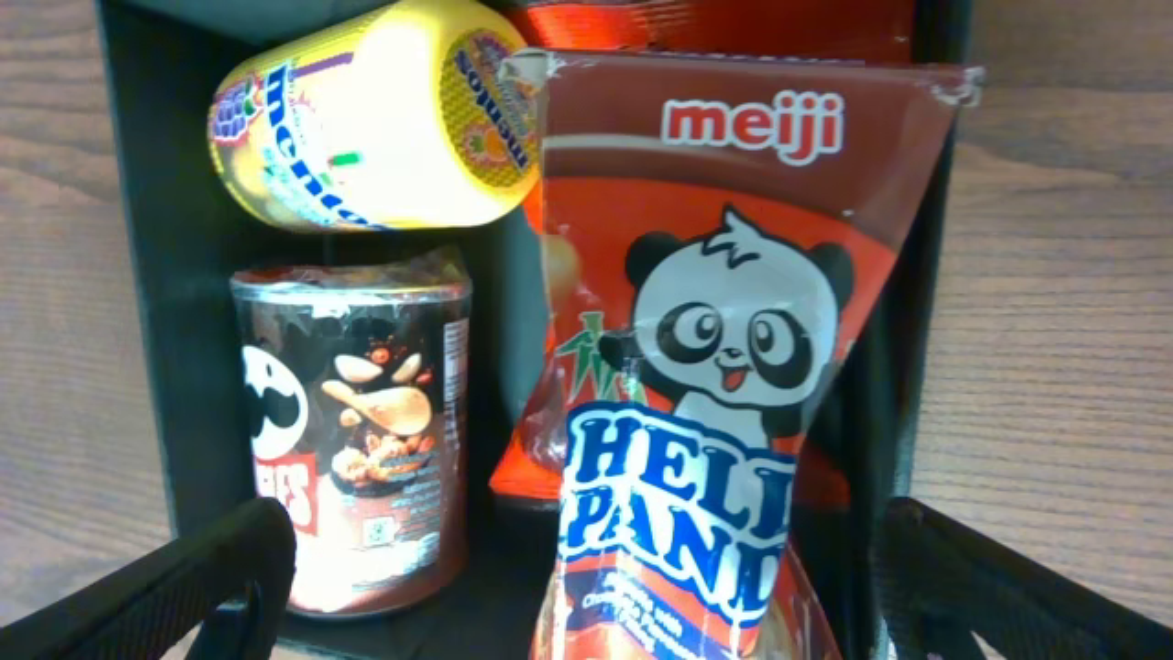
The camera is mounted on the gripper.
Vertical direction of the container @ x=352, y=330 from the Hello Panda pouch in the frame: down
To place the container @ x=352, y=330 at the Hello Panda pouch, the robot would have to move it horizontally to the right in the image.
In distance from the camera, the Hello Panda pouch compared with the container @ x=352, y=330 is closer.
